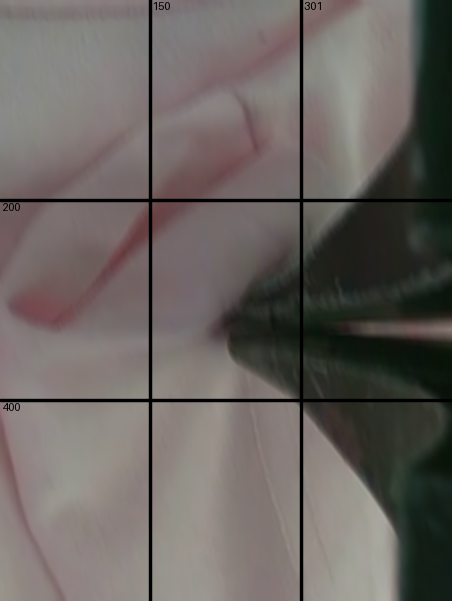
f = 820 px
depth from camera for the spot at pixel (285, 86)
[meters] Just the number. 0.15
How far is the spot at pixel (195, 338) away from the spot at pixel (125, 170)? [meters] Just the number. 0.03
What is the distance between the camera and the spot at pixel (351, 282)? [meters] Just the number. 0.09
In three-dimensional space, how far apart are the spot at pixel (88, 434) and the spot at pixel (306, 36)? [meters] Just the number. 0.08
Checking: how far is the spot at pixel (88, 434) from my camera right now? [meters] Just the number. 0.14
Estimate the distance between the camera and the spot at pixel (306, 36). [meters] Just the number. 0.15
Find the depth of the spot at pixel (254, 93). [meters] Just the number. 0.15
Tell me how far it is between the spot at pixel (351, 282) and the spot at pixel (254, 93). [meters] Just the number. 0.07
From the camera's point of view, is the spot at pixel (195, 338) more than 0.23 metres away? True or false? False
